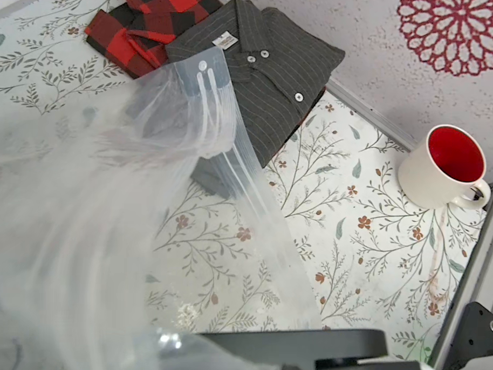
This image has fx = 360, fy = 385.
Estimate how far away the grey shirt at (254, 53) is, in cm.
54.3
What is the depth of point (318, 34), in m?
0.616
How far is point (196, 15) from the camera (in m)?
0.550
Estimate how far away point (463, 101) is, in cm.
54.6
